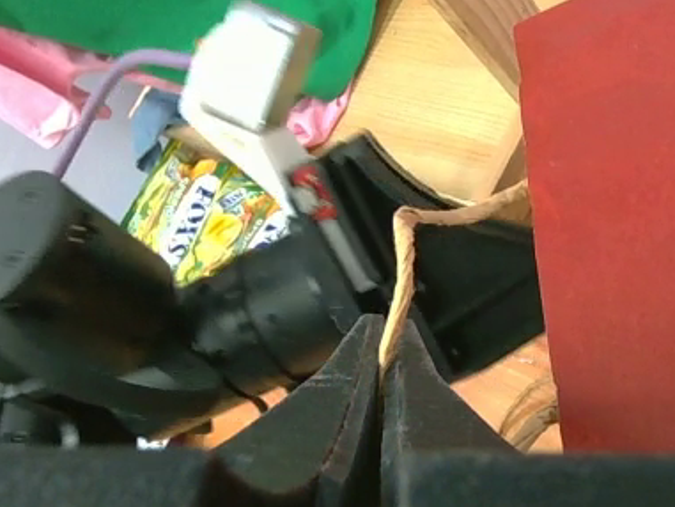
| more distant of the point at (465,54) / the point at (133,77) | the point at (133,77) |
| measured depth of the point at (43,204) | 22.9 cm |
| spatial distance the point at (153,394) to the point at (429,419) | 17.0 cm |
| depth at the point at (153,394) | 24.0 cm |
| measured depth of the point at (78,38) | 60.3 cm |
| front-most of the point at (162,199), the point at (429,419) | the point at (429,419) |
